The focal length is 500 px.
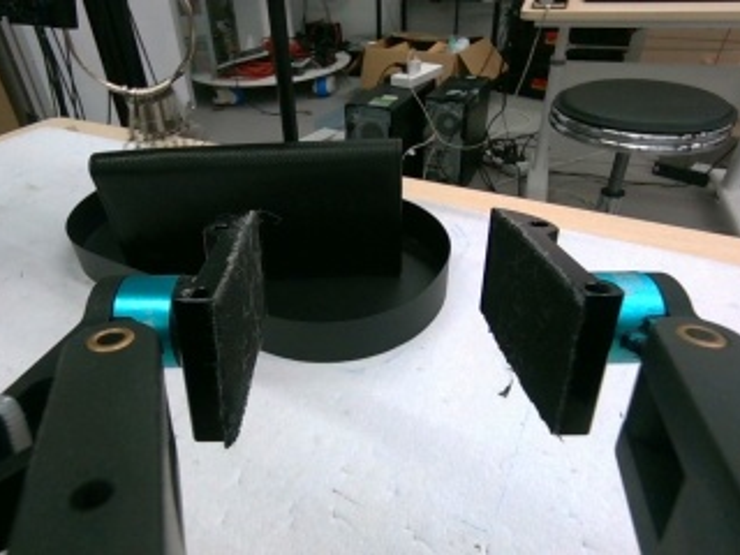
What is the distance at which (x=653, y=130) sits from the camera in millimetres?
905

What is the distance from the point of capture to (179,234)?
318 mm

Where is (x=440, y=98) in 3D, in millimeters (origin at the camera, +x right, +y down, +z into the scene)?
(230, -593, 1680)

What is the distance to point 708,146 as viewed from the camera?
0.917 m

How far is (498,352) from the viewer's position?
0.936 feet

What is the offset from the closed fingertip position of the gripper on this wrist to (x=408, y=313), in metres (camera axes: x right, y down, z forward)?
(0.019, 0.013, 0.165)

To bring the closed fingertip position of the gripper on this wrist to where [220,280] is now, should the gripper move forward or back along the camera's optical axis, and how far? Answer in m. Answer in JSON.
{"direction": "back", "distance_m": 0.029}

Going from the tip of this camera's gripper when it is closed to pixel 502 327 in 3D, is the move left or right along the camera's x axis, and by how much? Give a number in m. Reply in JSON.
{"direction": "right", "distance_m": 0.028}

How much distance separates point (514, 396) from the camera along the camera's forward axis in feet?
0.853

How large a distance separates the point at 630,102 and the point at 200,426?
3.613 ft

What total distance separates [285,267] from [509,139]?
6.098 feet

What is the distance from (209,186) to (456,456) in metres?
0.203

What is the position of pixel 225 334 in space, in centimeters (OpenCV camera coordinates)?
(-2.5, 1.0, 8.5)

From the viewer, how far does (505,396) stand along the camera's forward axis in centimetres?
26.0

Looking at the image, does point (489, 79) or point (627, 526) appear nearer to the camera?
point (627, 526)

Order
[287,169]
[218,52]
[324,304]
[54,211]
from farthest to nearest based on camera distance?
1. [218,52]
2. [54,211]
3. [324,304]
4. [287,169]

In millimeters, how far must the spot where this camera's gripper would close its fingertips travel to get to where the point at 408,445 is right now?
144

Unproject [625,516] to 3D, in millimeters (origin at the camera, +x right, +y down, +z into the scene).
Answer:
(103, 97, 209)

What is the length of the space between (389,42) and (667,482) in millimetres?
2859

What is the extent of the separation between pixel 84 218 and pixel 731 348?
42.3 cm

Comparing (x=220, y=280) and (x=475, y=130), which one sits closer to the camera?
(x=220, y=280)

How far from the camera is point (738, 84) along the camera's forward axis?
1.469m

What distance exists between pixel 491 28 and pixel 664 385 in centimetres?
305.6

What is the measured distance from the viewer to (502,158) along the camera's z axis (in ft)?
6.608

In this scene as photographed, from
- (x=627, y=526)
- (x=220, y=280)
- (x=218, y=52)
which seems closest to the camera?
(x=220, y=280)

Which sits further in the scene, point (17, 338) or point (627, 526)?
point (17, 338)

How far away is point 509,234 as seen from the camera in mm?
105
